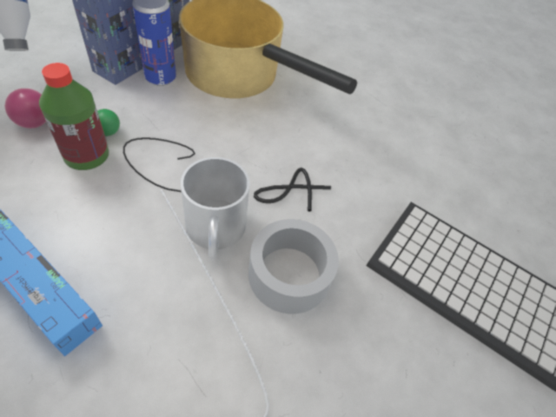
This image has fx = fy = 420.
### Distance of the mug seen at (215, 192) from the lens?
56.0 cm

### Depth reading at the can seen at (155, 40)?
63.9 cm

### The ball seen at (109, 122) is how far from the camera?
60.0 cm

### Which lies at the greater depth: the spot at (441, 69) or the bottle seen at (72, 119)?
the spot at (441, 69)

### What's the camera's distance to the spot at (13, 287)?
43.3 cm

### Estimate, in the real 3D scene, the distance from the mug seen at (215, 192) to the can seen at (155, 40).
26.9 cm

